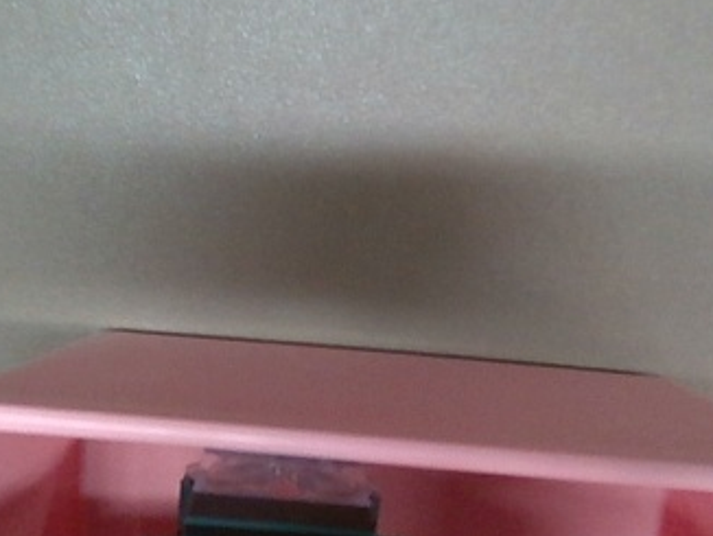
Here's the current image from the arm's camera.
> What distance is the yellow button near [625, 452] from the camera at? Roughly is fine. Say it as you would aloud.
Not in the image.
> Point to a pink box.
[368, 410]
